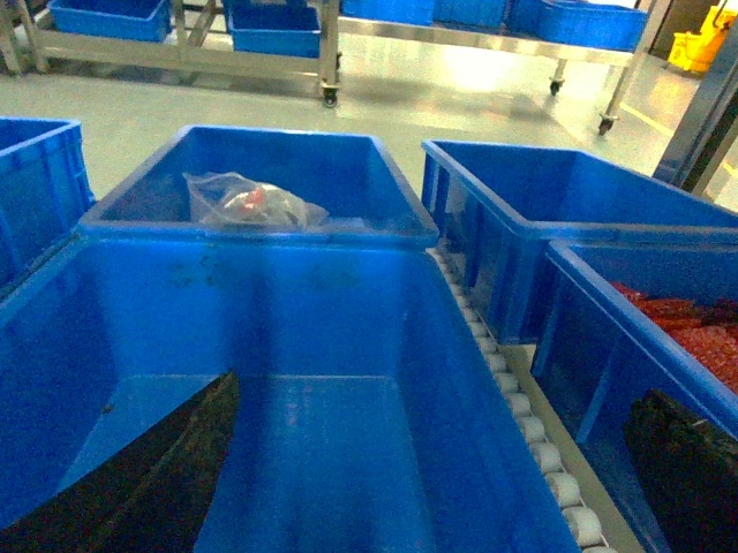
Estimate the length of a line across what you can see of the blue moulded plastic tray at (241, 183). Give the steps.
Physical span ≈ 34.7 cm
Opposite edges: (129, 177), (414, 194)
Apparent span = √((414 - 129)² + (194 - 177)²) = 286 px
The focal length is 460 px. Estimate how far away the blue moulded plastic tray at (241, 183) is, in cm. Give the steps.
Distance from the camera = focal length · physical span / apparent span = 460 · 34.7 / 286 = 55.8 cm
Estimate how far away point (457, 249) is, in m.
0.76
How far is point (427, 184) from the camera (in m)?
0.88
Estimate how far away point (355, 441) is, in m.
0.44
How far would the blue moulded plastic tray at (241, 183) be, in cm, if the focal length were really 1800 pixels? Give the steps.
Distance from the camera = focal length · physical span / apparent span = 1800 · 34.7 / 286 = 218.4 cm
